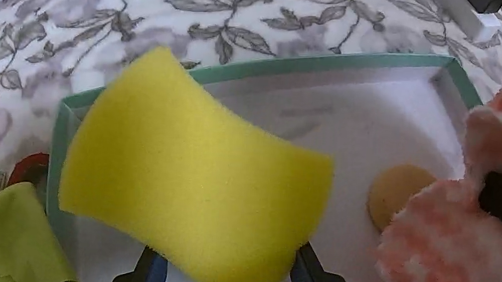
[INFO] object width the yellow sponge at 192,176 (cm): 6
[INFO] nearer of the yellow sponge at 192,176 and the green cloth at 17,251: yellow sponge
